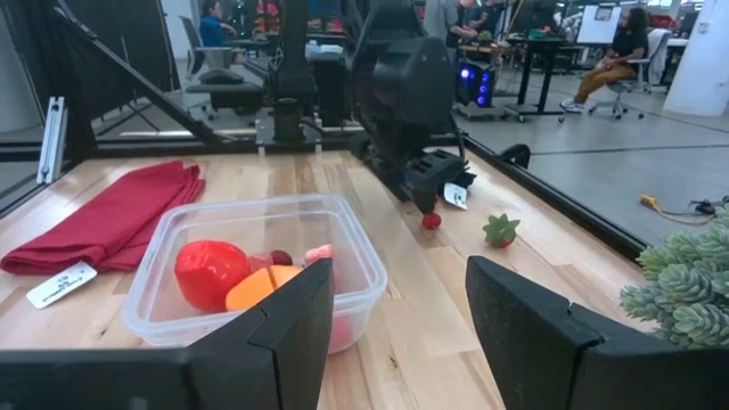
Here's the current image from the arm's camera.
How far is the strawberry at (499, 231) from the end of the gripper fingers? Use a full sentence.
The strawberry at (499, 231) lies roughly 13.3 inches from the fingertips.

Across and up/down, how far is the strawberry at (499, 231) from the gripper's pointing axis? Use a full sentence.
In the gripper's own frame, pointing the fingers straight at the strawberry at (499, 231) calls for a shift of 5.5 inches to the right and 4.6 inches down.

